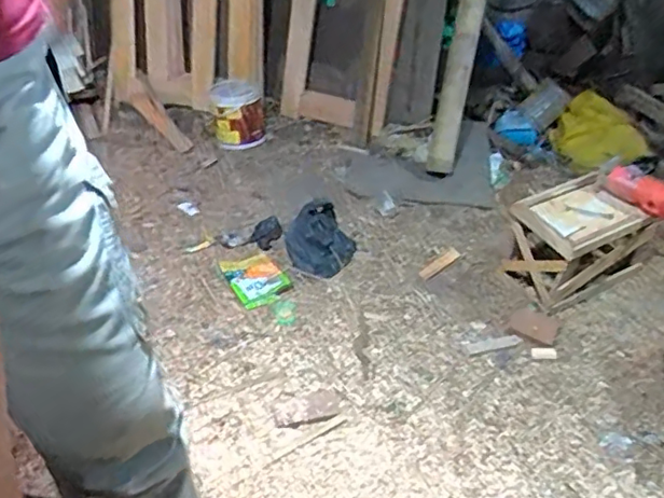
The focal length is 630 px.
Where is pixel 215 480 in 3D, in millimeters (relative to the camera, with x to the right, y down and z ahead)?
(-220, 435, 1191)

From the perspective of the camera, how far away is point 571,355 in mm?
1581

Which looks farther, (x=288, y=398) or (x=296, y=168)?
(x=296, y=168)

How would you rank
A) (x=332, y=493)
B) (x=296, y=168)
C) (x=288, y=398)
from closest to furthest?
(x=332, y=493) → (x=288, y=398) → (x=296, y=168)

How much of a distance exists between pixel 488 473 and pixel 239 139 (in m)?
1.462

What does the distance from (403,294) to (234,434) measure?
2.057ft

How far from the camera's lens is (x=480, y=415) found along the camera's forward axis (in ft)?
4.465

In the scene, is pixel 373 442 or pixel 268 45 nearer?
pixel 373 442

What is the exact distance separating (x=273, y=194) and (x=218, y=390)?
2.685 ft

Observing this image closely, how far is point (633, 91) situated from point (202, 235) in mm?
1884

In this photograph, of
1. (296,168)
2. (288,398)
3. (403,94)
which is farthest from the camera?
(403,94)

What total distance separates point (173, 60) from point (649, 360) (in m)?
1.963

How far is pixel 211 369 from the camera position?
4.702 feet

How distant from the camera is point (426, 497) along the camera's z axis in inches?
45.76

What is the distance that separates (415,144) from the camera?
2.321m

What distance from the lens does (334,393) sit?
138.1 cm

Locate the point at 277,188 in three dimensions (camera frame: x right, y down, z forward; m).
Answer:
(-0.179, -0.201, 2.077)

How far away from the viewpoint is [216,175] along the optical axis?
6.998ft

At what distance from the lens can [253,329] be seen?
155.0 cm

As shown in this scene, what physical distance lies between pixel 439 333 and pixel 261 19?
57.45 inches

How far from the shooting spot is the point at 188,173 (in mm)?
2224

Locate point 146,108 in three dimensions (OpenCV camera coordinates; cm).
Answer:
(-72.0, -54.5, 246.5)

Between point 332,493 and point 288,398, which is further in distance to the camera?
point 288,398
